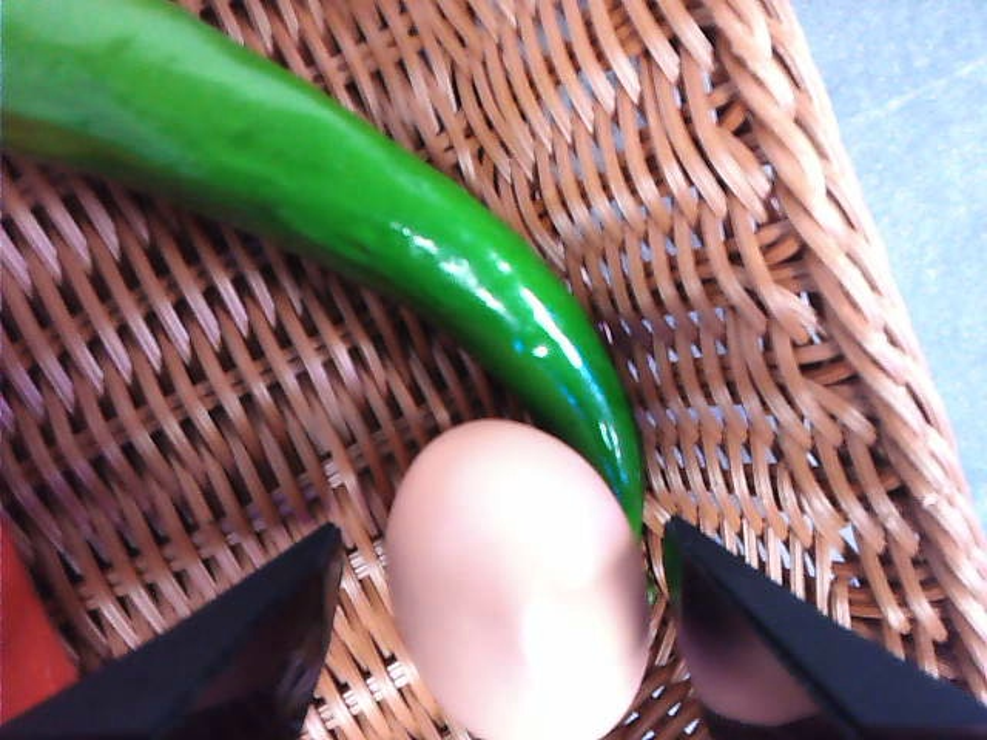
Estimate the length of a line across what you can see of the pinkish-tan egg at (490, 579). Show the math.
Physical span: about 4.2 cm
Endpoints: (389, 579), (642, 579)
Span in pixels = 642 - 389 = 253 px
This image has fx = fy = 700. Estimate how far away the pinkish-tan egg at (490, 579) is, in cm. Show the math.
Distance = focal length * physical span / span in pixels = 700 * 4.2 / 253 = 11.6 cm
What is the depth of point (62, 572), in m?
0.127
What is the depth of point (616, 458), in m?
0.130
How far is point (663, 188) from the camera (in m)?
0.119
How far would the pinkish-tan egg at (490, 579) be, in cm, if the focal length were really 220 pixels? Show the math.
Distance = focal length * physical span / span in pixels = 220 * 4.2 / 253 = 3.7 cm
